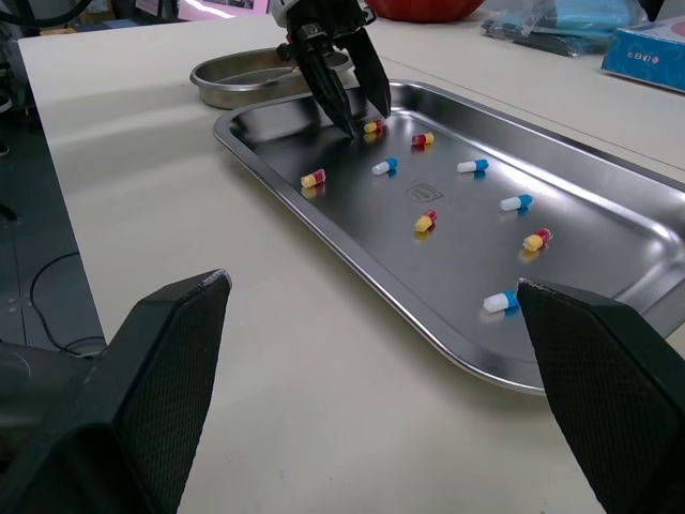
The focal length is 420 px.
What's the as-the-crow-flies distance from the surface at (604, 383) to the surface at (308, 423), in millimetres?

113

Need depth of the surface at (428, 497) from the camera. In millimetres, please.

135

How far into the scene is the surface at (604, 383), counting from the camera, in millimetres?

70

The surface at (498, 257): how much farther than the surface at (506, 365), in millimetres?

85

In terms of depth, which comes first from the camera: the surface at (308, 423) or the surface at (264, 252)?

surface at (308, 423)

